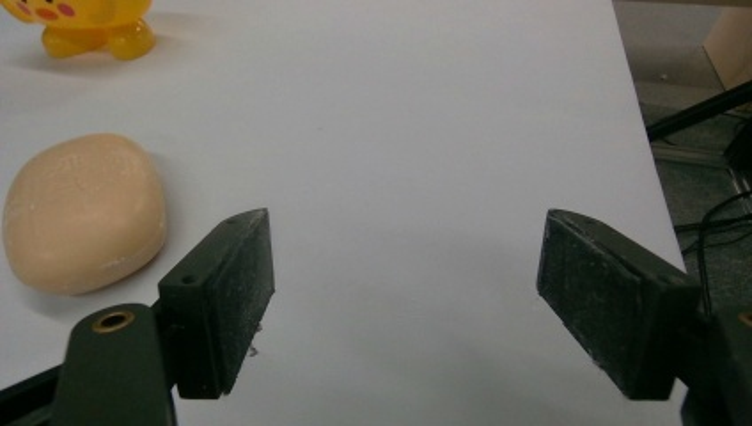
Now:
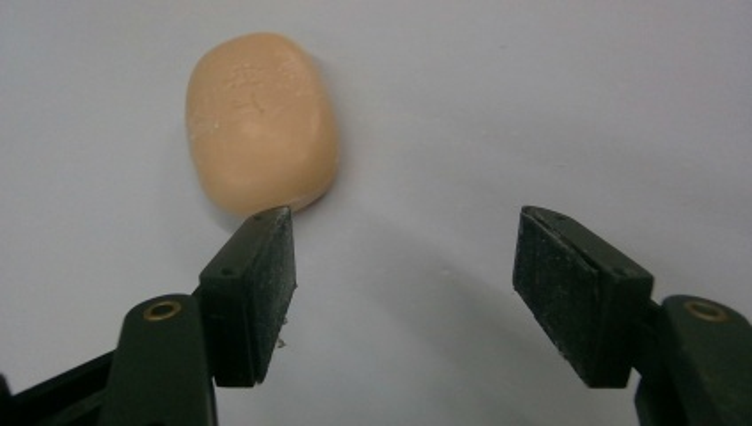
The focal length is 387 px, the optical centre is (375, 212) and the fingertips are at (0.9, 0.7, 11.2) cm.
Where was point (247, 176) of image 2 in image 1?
[59, 246]
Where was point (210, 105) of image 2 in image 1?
[29, 192]
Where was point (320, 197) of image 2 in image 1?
[147, 264]
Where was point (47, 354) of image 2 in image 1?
out of view
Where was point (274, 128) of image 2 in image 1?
[93, 201]
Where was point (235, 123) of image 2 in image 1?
[52, 202]
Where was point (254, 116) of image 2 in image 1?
[74, 194]
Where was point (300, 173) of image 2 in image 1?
[119, 237]
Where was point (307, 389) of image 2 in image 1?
out of view
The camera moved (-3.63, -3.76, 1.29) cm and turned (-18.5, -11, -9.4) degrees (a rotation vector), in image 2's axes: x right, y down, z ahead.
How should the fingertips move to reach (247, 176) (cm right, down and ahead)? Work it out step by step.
Match in image 1: (59, 246)
Lens distortion: small
Without the rotation = (59, 246) rotated by (18.5, 11, 9.4) degrees = (166, 80)
Parallax in y = 80 − 176 = -96 px
Pixels from centre = 80 − 212 = -132 px
Depth = (focal length × move down − pixels from centre × move ahead) / parallax = (387 × (-3.76) − (-132) × 1.29) / (-96) = (-1455.12 − (-170.28)) / (-96) = -1284.84 / (-96) = 13.4 cm
Right of the camera = (x − centre x) × depth / focal length = (247 − 375) × 13.4 / 387 = -4.4 cm
Down from the camera = (y − centre y) × depth / focal length = (176 − 212) × 13.4 / 387 = -1.2 cm
From the fingertips = (right, down, depth) − fingertips = (-4.4, -1.2, 13.4) − (0.9, 0.7, 11.2) = (-5.3, -1.9, 2.2) cm
If I closed now, would that point be between the fingertips? no
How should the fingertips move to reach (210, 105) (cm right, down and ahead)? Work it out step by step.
Match in image 1: (29, 192)
Lens distortion: small
Without the rotation = (29, 192) rotated by (18.5, 11, 9.4) degrees = (138, 23)
Parallax in y = 23 − 105 = -82 px
Pixels from centre = 23 − 212 = -189 px
Depth = (focal length × move down − pixels from centre × move ahead) / parallax = (387 × (-3.76) − (-189) × 1.29) / (-82) = (-1455.12 − (-243.81)) / (-82) = -1211.31 / (-82) = 14.8 cm
Right of the camera = (x − centre x) × depth / focal length = (210 − 375) × 14.8 / 387 = -6.3 cm
Down from the camera = (y − centre y) × depth / focal length = (105 − 212) × 14.8 / 387 = -4.1 cm
From the fingertips = (right, down, depth) − fingertips = (-6.3, -4.1, 14.8) − (0.9, 0.7, 11.2) = (-7.2, -4.8, 3.6) cm
If I closed now, would that point be between the fingertips? no
